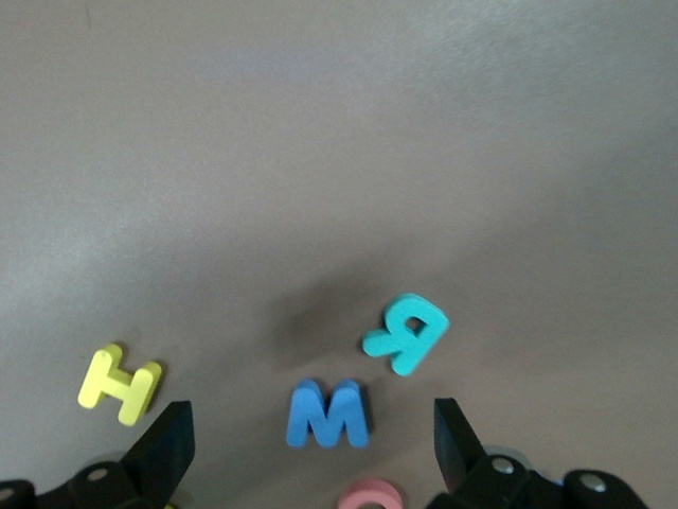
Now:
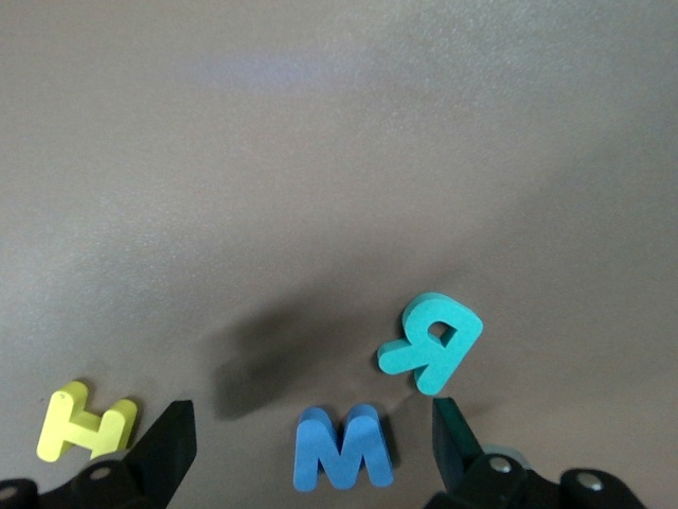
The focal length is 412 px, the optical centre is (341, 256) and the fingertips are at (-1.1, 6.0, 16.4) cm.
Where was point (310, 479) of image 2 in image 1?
[301, 437]
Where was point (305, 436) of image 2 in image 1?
[298, 402]
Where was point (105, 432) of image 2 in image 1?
[135, 387]
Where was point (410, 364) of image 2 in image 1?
[388, 349]
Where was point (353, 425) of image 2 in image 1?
[338, 396]
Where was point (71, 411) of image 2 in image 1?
[109, 368]
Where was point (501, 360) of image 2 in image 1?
[461, 351]
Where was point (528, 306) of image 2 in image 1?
[486, 310]
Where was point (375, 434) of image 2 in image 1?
[356, 404]
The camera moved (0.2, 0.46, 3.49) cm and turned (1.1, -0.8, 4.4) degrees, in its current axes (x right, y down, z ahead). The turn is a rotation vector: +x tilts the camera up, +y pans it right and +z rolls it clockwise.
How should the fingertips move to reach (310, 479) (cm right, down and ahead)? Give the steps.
Match in image 1: (301, 437)
Lens distortion: small
Corrected for the turn = (301, 437) rotated by (-1.1, 0.8, -4.4) degrees = (321, 449)
Shift in y = 449 - 479 = -30 px
Pixels from centre = 449 - 256 = 193 px
Depth = (focal length · move down - pixels from centre · move ahead) / shift = (412 · 0.46 - 193 · 3.49) / (-30) = (189.52 - 673.57) / (-30) = -484.05 / (-30) = 16.1 cm
Right of the camera = (x - centre x) · depth / focal length = (310 - 341) · 16.1 / 412 = -1.2 cm
Down from the camera = (y - centre y) · depth / focal length = (479 - 256) · 16.1 / 412 = 8.7 cm
Offset = (right, down, depth) - fingertips = (-1.2, 8.7, 16.1) - (-1.1, 6.0, 16.4) = (-0.1, 2.7, -0.3) cm
Between the fingers? no
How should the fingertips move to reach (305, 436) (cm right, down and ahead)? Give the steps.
Match in image 1: (298, 402)
Lens distortion: small
Corrected for the turn = (298, 402) rotated by (-1.1, 0.8, -4.4) degrees = (315, 413)
Shift in y = 413 - 436 = -23 px
Pixels from centre = 413 - 256 = 157 px
Depth = (focal length · move down - pixels from centre · move ahead) / shift = (412 · 0.46 - 157 · 3.49) / (-23) = (189.52 - 547.93) / (-23) = -358.41 / (-23) = 15.6 cm
Right of the camera = (x - centre x) · depth / focal length = (305 - 341) · 15.6 / 412 = -1.4 cm
Down from the camera = (y - centre y) · depth / focal length = (436 - 256) · 15.6 / 412 = 6.8 cm
Offset = (right, down, depth) - fingertips = (-1.4, 6.8, 15.6) - (-1.1, 6.0, 16.4) = (-0.3, 0.8, -0.8) cm
Between the fingers? yes
